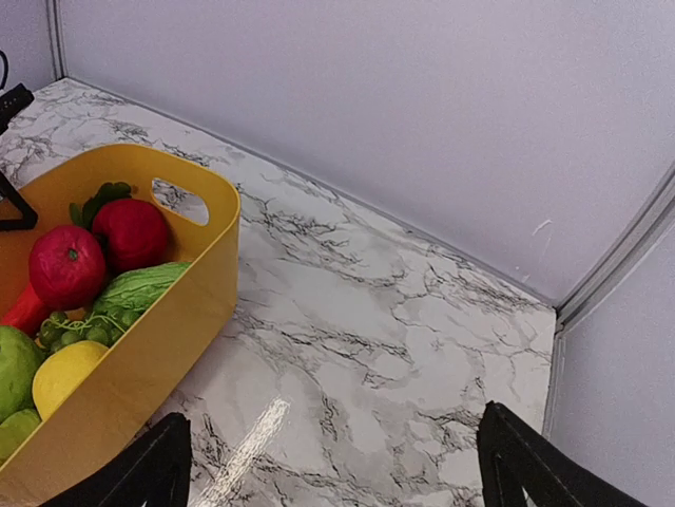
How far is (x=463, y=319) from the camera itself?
15.32 inches

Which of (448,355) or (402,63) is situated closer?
(448,355)

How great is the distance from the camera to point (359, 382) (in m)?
0.317

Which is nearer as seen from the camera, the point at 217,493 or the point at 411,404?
the point at 217,493

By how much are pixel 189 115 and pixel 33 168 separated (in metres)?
0.286

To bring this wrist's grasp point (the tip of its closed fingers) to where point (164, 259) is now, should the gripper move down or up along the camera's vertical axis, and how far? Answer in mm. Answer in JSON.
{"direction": "up", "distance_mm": 44}

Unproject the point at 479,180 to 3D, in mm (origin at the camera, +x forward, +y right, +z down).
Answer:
(417, 185, -87)

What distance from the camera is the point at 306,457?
26.2 centimetres

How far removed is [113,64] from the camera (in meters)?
0.599

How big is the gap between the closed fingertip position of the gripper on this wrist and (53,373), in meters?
0.203

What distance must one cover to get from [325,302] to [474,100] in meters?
0.278

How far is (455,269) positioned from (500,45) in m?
0.274

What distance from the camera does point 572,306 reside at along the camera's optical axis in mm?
421

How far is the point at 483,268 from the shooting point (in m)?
0.459

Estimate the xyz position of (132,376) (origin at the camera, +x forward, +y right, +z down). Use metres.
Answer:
(0.195, -0.122, 0.078)

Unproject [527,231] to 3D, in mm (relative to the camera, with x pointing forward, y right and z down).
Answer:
(419, 255, -24)

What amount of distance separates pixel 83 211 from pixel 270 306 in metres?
0.210

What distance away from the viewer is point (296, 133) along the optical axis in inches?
19.89

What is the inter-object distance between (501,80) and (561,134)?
0.296 ft

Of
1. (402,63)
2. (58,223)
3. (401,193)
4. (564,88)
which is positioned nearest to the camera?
(58,223)

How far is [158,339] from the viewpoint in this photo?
0.686 feet

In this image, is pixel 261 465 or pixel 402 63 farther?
pixel 402 63

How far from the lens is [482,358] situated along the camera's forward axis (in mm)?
358

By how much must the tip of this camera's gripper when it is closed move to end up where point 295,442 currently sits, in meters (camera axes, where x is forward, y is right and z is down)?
(0.176, -0.028, 0.105)

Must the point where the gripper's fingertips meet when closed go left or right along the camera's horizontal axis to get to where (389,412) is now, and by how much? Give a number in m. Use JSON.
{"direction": "right", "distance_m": 0.054}

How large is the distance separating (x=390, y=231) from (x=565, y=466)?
41.8cm

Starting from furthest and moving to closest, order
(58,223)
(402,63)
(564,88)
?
(402,63)
(564,88)
(58,223)
